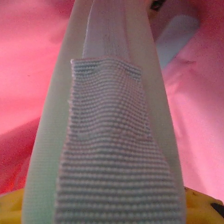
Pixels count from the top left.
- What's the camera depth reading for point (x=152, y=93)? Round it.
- 3 inches
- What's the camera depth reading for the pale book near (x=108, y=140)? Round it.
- 2 inches
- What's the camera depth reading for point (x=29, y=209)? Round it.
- 2 inches
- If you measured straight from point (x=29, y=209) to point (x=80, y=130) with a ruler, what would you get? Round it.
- 1 inch
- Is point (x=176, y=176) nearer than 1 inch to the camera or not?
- no
